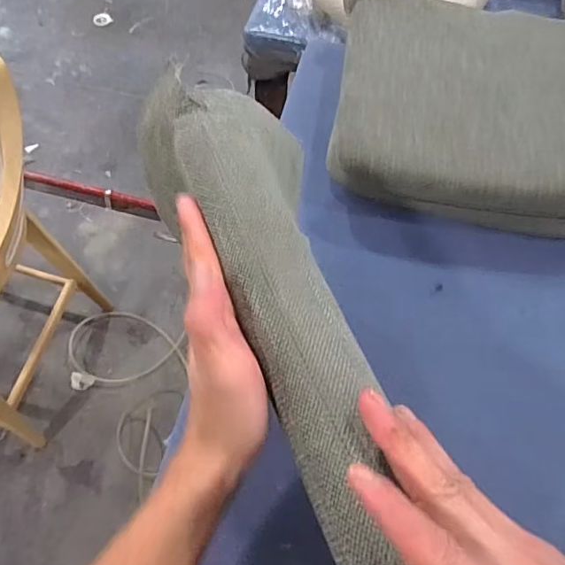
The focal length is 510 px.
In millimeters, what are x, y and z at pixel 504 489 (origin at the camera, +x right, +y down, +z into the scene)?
(296, 274, 698)

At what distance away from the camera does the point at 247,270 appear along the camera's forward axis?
0.966ft

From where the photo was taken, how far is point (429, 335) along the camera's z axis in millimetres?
772

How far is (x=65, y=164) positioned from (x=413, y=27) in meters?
1.379

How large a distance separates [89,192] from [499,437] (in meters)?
1.502

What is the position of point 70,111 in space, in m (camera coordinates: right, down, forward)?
(-0.837, -0.679, 1.975)

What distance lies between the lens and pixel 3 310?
1.539 m

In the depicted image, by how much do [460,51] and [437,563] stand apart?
2.844ft

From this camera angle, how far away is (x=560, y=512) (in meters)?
0.682

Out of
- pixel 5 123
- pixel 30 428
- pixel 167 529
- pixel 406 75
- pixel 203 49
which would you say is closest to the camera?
pixel 167 529

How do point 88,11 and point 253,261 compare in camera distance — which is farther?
point 88,11

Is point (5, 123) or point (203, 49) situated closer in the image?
point (5, 123)

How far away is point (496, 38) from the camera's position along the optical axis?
0.900 meters

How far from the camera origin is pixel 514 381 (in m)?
0.743

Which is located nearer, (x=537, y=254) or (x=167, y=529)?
(x=167, y=529)

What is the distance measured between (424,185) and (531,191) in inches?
6.32

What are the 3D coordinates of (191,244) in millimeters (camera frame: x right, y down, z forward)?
(-55, -23, 306)

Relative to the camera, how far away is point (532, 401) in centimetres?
73.2

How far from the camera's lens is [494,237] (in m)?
0.836

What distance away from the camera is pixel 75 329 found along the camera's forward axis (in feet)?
4.765

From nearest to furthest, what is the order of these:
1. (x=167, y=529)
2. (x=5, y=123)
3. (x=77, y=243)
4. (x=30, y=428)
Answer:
(x=167, y=529) < (x=5, y=123) < (x=30, y=428) < (x=77, y=243)

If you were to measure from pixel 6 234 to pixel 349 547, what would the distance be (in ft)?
3.034
